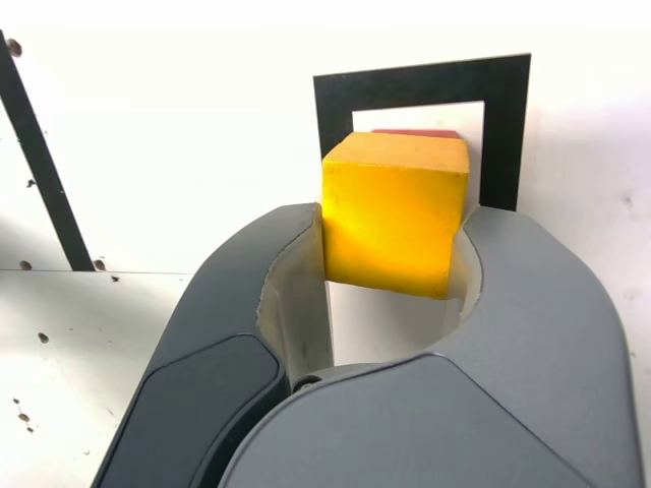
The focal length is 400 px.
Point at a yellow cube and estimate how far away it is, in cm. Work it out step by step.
Position in the image: (394, 187)
Opposite edges: (323, 200), (459, 220)
Size in pixels = sqrt((459 - 323)^2 + (220 - 200)^2) = 137 px
Actual size ≈ 3.8 cm
Distance = focal length * actual size / size in pixels = 400 * 3.8 / 137 = 11.1 cm
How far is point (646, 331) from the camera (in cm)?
20.9
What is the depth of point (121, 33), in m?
0.203
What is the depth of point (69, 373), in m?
0.329
